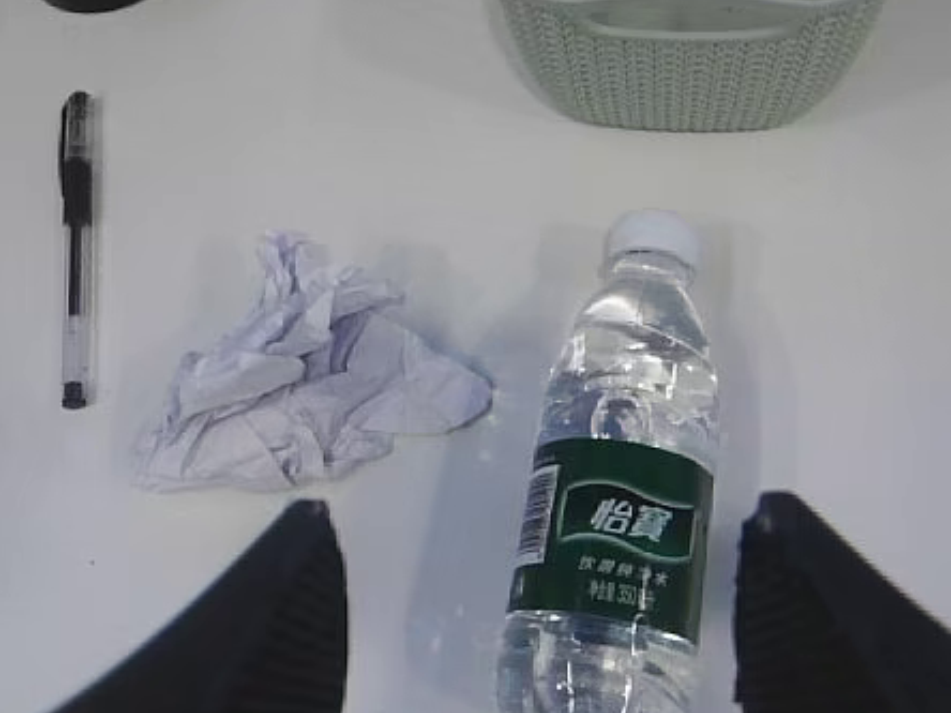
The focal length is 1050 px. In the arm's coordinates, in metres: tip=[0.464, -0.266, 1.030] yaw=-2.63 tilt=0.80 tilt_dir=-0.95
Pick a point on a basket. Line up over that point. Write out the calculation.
Basket: pixel (692, 50)
Spot straight below the gripper: (593, 640)
Offset right in the image ≈ 0.041 m
Offset up in the image ≈ 0.200 m
Image right, in the arm's axes = (cos(yaw), sin(yaw)) = (cos(-2.63), sin(-2.63)) = (-0.872, -0.490)
Image up, in the arm's axes = (-sin(yaw), cos(yaw)) = (0.490, -0.872)
Move = offset right × image right + offset up × image up = 0.041 × (-0.872, -0.490) + 0.200 × (0.490, -0.872) = (0.062, -0.194) m
New position = tip + move = (0.464, -0.266) + (0.062, -0.194) = (0.526, -0.460) m
Length of the move = √(0.062² + (-0.194)²) = 0.204 m
Lined up already (within 0.02 m)? 0.204 ≥ 0.02, so no
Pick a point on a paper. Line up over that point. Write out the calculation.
Paper: pixel (294, 403)
Spot straight below the gripper: (593, 640)
Offset right in the image ≈ -0.104 m
Offset up in the image ≈ 0.084 m
Image right, in the arm's axes = (cos(yaw), sin(yaw)) = (cos(-2.63), sin(-2.63)) = (-0.872, -0.490)
Image up, in the arm's axes = (-sin(yaw), cos(yaw)) = (0.490, -0.872)
Move = offset right × image right + offset up × image up = -0.104 × (-0.872, -0.490) + 0.084 × (0.490, -0.872) = (0.132, -0.022) m
New position = tip + move = (0.464, -0.266) + (0.132, -0.022) = (0.596, -0.288) m
Length of the move = √(0.132² + (-0.022)²) = 0.134 m
Lined up already (within 0.02 m)? 0.134 ≥ 0.02, so no
